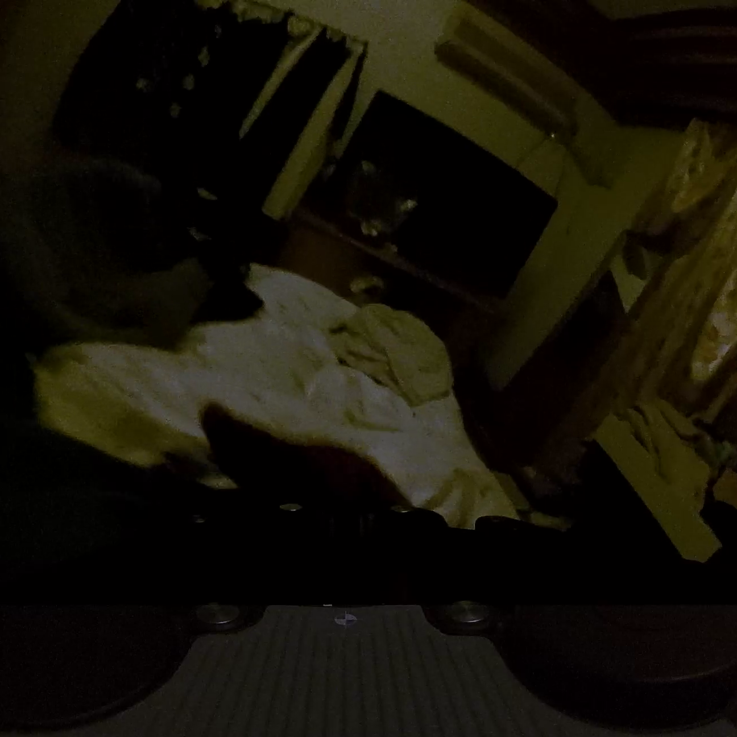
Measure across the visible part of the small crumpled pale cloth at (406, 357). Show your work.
Real span ≈ 27.8 cm
Opposite edges: (345, 318), (452, 387)
Span in pixels = sqrt((452 - 345)^2 + (387 - 318)^2) = 127 px
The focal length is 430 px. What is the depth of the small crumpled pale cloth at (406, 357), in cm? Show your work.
Depth = focal length * real span / span in pixels = 430 * 27.8 / 127 = 94.1 cm
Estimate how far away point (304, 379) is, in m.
0.719
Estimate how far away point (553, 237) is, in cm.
223.1
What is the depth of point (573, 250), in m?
2.079
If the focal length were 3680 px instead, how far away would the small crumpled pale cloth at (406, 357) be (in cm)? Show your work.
Depth = focal length * real span / span in pixels = 3680 * 27.8 / 127 = 805.5 cm
